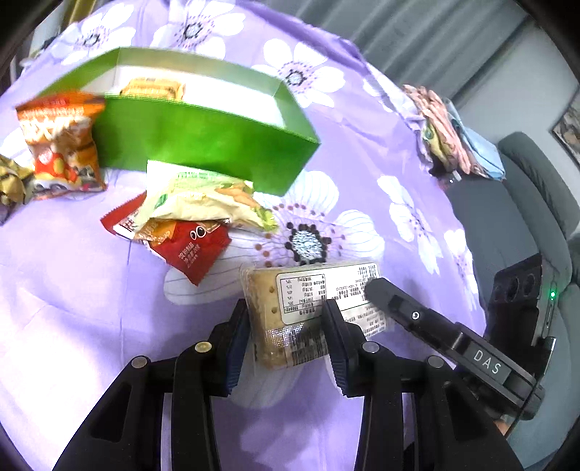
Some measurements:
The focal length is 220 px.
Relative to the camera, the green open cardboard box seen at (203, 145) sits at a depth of 0.152 m.
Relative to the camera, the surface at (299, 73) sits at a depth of 0.438 m.
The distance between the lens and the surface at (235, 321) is 0.095 m.
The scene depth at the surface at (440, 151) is 0.575 m.
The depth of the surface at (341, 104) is 0.477 m.
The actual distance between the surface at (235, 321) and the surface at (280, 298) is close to 0.027 m.
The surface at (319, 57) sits 0.419 m from the camera.
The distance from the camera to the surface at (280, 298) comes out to 0.112 m.
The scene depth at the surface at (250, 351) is 0.123 m.
